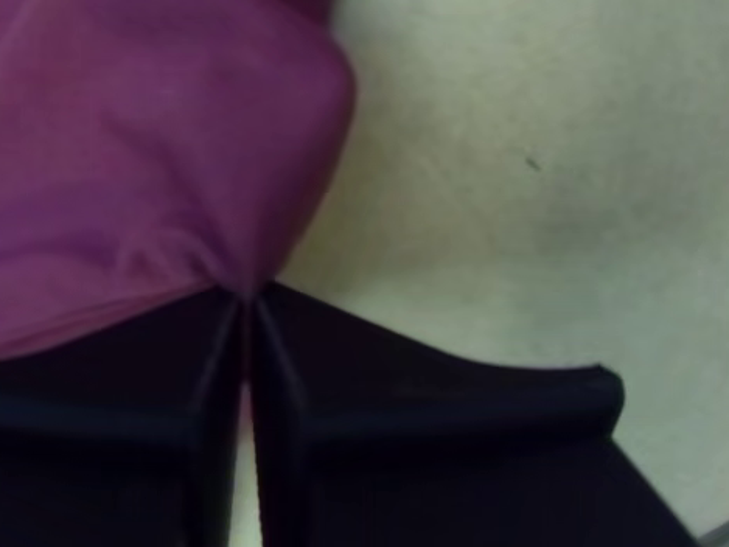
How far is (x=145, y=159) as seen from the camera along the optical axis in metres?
0.105

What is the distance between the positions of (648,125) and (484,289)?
2.12 inches

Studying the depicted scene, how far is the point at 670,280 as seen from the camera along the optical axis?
0.119 m

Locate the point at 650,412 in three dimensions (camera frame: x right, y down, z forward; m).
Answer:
(0.081, 0.043, 0.131)

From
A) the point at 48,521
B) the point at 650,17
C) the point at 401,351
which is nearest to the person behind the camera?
the point at 48,521

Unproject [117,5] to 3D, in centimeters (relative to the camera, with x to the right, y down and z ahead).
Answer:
(-5.1, -5.6, 9.3)

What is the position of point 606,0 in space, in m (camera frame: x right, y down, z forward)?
(0.057, -0.056, 0.099)

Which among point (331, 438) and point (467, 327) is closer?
point (331, 438)

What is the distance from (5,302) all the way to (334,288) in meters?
0.089

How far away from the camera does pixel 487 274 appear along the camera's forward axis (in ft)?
0.395

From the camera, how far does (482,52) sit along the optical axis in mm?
105

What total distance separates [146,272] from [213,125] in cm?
3.7

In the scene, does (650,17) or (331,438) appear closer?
(331,438)

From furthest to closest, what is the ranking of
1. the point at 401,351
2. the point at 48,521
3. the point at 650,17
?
the point at 650,17
the point at 401,351
the point at 48,521

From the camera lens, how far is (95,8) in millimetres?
93

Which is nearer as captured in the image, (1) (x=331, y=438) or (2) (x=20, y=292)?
(1) (x=331, y=438)

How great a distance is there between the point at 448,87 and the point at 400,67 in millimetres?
11

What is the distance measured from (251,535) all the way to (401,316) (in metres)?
0.087

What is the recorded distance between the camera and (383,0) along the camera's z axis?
10.2cm

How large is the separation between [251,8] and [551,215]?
0.078m

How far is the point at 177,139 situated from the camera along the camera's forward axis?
0.335ft

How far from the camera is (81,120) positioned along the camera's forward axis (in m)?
0.104

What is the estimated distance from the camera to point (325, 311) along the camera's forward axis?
83 mm
